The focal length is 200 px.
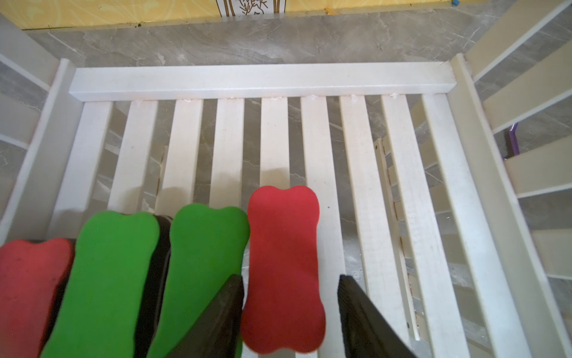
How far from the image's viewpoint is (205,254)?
9.7cm

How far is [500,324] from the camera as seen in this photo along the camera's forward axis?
0.11 m

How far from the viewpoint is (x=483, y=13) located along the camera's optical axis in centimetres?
37.6

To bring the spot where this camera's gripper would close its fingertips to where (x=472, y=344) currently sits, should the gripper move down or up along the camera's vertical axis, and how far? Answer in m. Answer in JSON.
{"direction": "down", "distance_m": 0.036}

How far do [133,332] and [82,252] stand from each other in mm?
44

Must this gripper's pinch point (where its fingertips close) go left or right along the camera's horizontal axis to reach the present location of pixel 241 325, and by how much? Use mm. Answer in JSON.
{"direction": "left", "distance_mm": 19}

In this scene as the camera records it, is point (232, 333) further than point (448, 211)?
No

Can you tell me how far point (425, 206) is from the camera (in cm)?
12.7

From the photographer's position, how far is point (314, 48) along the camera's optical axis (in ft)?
1.11

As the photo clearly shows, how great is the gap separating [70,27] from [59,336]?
475 mm

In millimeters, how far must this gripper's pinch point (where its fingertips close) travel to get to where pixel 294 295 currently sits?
8

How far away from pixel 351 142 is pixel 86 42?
0.46 metres

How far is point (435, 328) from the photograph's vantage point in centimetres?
10.7

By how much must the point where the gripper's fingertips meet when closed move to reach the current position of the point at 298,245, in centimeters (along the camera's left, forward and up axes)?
(-0.5, 0.0, 1.8)

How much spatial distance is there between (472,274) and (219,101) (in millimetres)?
192

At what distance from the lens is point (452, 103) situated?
152 millimetres

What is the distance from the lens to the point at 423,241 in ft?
0.40

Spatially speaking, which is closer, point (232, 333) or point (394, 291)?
point (232, 333)

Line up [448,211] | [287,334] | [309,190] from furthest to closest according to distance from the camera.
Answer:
[448,211] > [309,190] > [287,334]

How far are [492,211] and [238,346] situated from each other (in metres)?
0.16

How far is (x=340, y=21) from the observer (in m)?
0.36

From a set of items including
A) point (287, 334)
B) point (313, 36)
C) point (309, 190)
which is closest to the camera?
point (287, 334)

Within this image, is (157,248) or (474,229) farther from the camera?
(474,229)

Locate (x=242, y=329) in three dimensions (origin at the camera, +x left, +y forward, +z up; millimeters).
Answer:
(19, 84, -62)

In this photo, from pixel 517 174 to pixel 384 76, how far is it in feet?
0.33

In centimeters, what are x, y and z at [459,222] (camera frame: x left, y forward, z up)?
(-10.8, 12.5, -2.9)

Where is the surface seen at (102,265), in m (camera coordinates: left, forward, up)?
(0.087, 0.094, -0.041)
